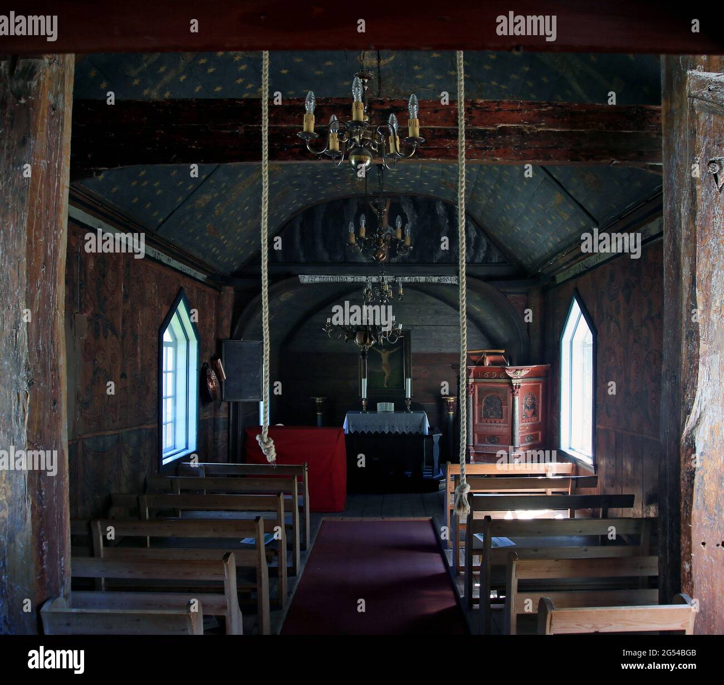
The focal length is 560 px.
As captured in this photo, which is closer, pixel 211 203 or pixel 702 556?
pixel 702 556

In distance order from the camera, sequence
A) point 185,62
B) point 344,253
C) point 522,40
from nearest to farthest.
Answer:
point 522,40 → point 185,62 → point 344,253

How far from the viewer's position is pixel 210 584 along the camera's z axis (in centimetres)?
417

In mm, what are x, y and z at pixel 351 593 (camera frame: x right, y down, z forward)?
(-92, 2238, 5043)

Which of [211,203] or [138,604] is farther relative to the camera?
[211,203]

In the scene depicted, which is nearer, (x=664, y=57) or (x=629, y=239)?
(x=664, y=57)

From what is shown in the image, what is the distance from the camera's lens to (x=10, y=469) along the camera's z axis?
2.16 m

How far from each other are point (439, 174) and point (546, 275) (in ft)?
7.48

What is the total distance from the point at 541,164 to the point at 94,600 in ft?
12.9

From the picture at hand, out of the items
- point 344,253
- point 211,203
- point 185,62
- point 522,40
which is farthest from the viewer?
point 344,253

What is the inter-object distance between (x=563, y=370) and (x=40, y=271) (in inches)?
285

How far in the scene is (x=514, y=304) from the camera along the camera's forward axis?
31.0 ft

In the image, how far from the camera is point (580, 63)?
14.5ft

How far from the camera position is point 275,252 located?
995cm

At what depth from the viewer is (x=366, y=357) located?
1141 centimetres

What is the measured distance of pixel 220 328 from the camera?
916cm

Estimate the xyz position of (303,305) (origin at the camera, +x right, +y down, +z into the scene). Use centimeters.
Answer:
(-118, -74, 1141)

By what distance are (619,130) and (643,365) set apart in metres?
2.34

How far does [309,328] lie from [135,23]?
1001cm

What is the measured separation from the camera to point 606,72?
4.32m

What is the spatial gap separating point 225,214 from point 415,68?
3165 mm

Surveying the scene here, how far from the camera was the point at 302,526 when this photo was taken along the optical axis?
655 centimetres
